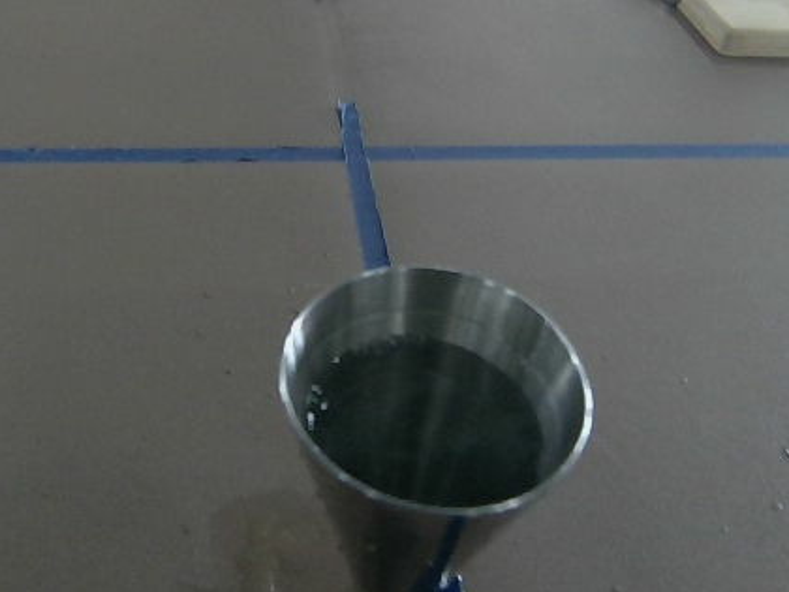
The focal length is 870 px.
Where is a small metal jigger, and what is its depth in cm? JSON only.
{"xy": [404, 544], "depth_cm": 13.3}
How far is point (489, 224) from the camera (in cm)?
35.0
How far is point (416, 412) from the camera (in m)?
0.16
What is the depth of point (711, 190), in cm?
38.0
